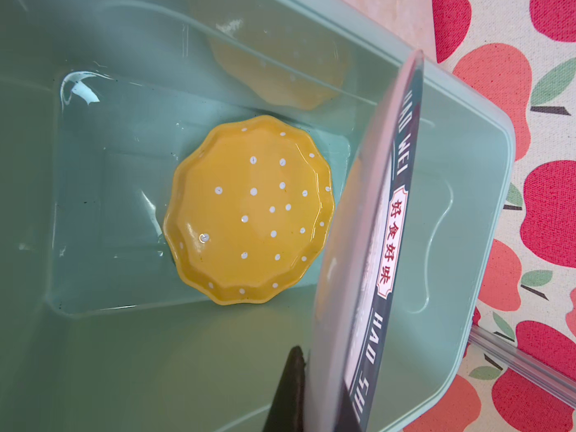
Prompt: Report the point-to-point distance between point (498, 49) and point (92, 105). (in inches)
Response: 19.9 inches.

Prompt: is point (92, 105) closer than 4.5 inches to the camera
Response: No.

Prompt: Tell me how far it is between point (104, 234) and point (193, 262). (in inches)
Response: 3.1 inches.

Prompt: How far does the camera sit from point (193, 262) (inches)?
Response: 11.4 inches.

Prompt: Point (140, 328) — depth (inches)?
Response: 10.4 inches.

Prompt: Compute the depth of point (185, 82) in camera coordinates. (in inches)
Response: 9.3 inches.

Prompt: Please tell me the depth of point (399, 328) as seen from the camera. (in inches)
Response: 11.9 inches.

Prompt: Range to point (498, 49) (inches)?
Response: 14.5 inches.

